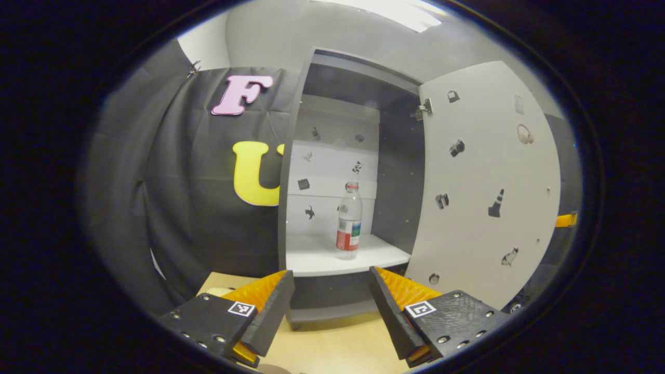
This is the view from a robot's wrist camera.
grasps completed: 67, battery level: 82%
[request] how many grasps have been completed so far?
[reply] 67 grasps have been completed.
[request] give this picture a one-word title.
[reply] cupboard
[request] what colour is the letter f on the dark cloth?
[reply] the letter f is pink.
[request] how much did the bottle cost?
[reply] can't tell from a photo
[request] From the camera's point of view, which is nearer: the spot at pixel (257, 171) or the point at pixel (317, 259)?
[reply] the point at pixel (317, 259)
